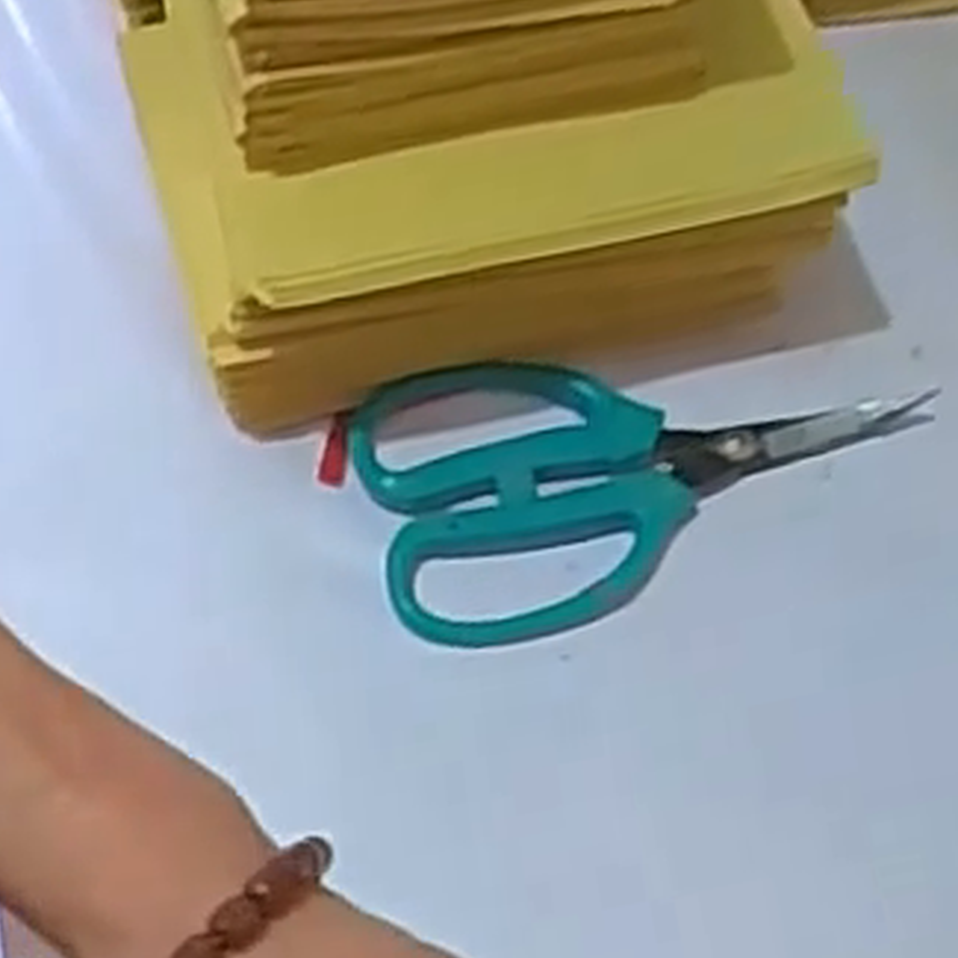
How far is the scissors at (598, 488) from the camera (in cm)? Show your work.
Edge pixels: (377, 503), (935, 394)
Real size across the view ~ 15.3 cm
Apparent size = sqrt((935 - 377)**2 + (503 - 394)**2) = 569 px
Focal length ~ 1740 px
Distance from the camera = focal length * real size / apparent size = 1740 * 15.3 / 569 = 46.8 cm
